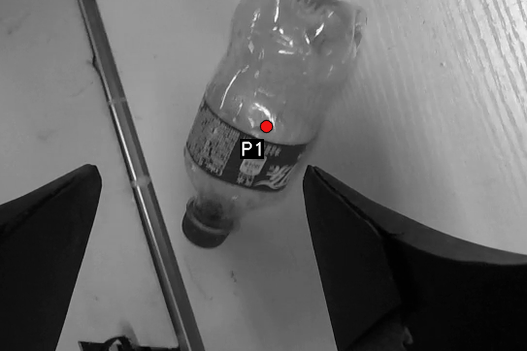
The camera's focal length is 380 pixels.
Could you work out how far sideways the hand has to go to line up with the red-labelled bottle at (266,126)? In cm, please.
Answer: 2.9 to the right
